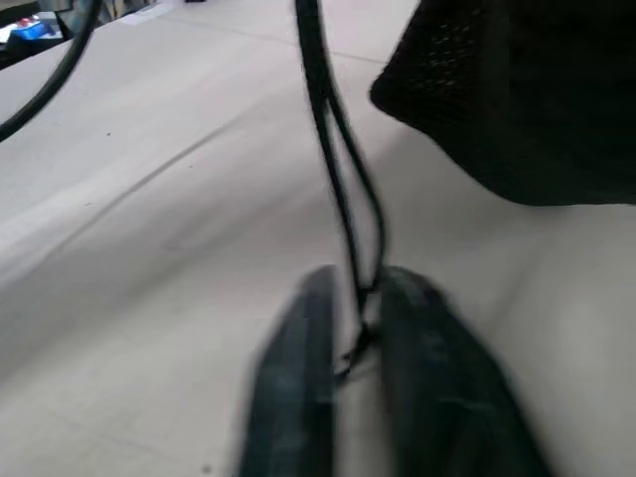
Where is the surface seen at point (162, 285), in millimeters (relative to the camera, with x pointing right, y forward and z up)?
(-55, 141, -17)

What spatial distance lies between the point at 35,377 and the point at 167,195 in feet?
0.297

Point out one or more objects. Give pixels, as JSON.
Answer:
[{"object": "thin black cord", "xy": [347, 229]}]

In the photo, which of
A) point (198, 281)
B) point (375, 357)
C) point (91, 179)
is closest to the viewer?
point (375, 357)

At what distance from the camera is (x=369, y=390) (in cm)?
8.3

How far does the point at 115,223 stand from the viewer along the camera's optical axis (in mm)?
178

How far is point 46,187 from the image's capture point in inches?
8.48

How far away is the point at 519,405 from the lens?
0.209ft

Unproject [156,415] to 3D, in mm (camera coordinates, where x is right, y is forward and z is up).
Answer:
(-42, 103, -47)

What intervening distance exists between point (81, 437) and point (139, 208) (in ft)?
0.343

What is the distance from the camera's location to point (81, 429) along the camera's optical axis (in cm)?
10.7

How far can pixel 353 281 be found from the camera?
0.098 metres

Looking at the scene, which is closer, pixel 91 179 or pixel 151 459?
pixel 151 459

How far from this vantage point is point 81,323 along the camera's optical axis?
138 millimetres

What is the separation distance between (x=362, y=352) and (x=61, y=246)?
0.501 ft

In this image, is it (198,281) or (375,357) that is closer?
(375,357)

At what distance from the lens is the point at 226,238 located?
15.1cm
